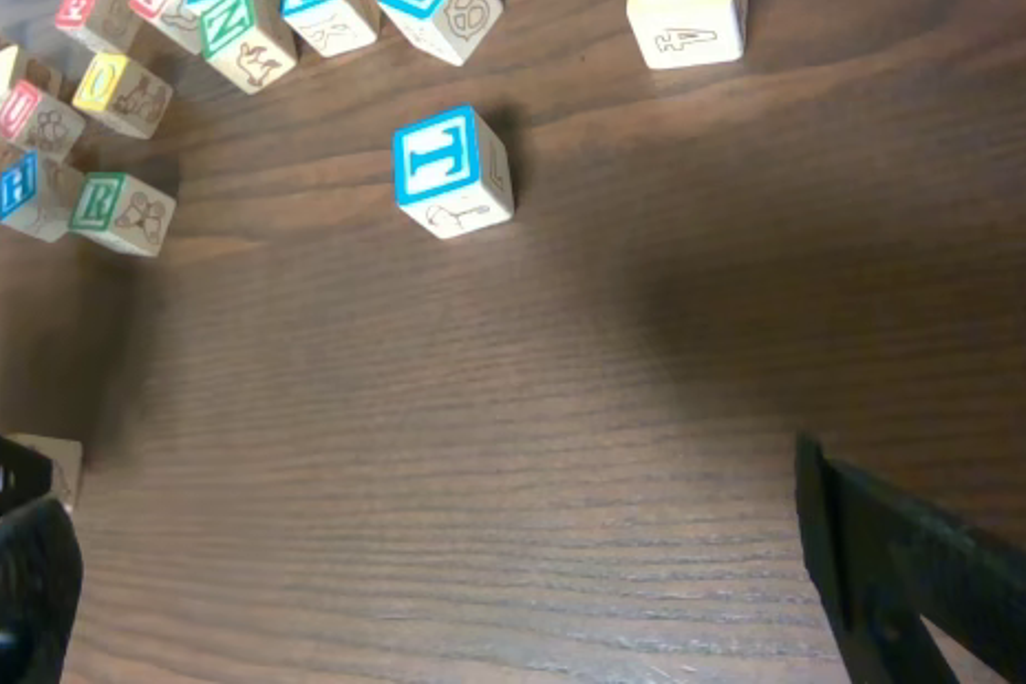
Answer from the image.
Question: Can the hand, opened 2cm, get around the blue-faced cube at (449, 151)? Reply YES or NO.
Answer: NO

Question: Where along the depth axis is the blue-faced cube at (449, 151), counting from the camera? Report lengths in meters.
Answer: 0.232

